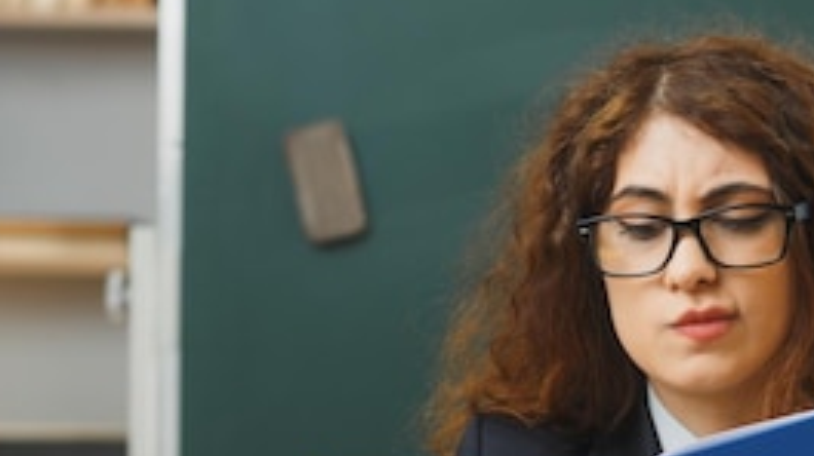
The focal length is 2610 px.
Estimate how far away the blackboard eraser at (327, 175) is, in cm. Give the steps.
Endpoints: (312, 122), (340, 245)
Physical size: about 16.9 cm
Size in the image = sqrt((340 - 312)^2 + (245 - 122)^2) = 126 px
Depth = focal length * physical size / size in the image = 2610 * 16.9 / 126 = 350.1 cm
